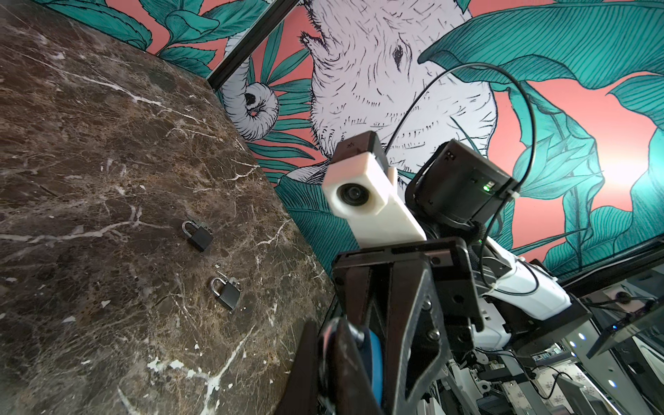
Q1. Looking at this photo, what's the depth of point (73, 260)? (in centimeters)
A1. roughly 24.2 cm

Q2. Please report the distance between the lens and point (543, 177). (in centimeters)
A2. roughly 57.1 cm

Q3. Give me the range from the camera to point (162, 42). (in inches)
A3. roughly 22.5 in

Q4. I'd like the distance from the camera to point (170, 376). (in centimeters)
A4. roughly 25.9 cm

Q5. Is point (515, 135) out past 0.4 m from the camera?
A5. yes

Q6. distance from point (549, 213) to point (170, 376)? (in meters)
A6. roughly 0.816 m

